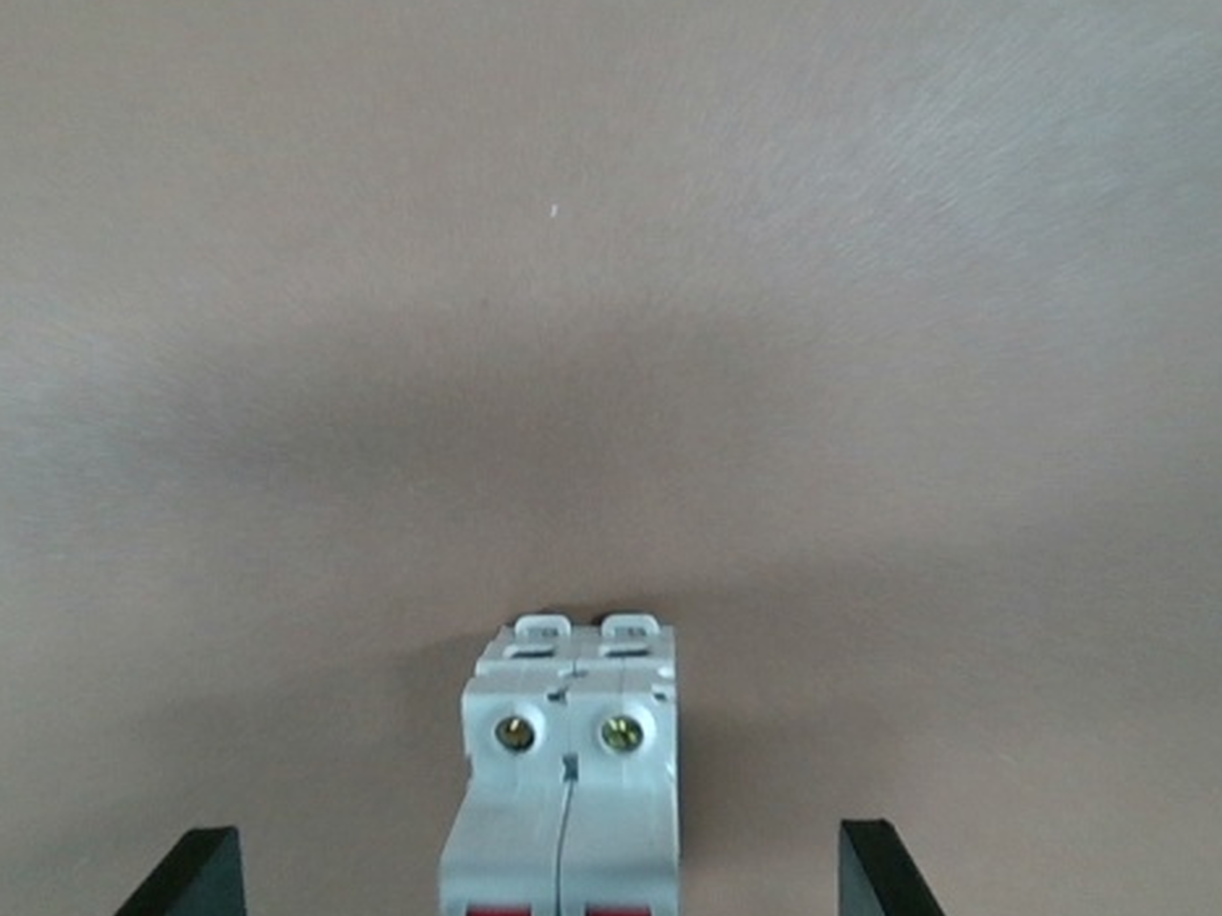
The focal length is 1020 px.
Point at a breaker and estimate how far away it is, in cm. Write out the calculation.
Position in the image: (558, 867)
Endpoints: (442, 857), (678, 854)
Size in pixels = √((678 - 442)² + (857 - 854)²) = 236 px
True size ≈ 3.7 cm
Distance from the camera = focal length · true size / size in pixels = 1020 · 3.7 / 236 = 16.0 cm
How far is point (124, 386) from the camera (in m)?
0.21
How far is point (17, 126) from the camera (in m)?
0.20
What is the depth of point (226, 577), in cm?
21.8
